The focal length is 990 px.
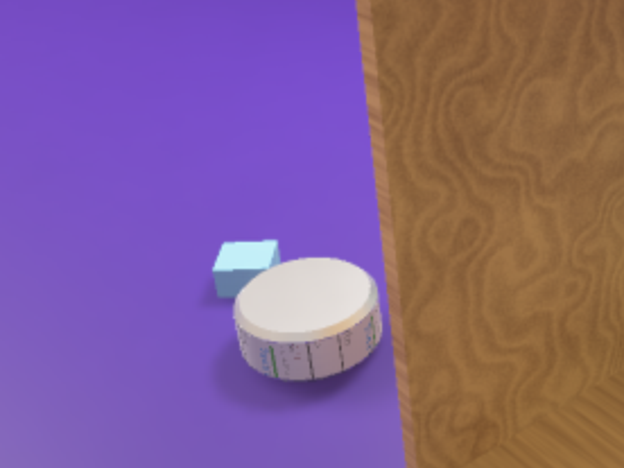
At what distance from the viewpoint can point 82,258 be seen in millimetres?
728

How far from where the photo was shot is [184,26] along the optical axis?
115.7 cm

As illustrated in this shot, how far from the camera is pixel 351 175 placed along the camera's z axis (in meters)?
0.79

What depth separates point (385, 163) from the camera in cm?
38.5

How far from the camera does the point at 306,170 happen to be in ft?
2.64
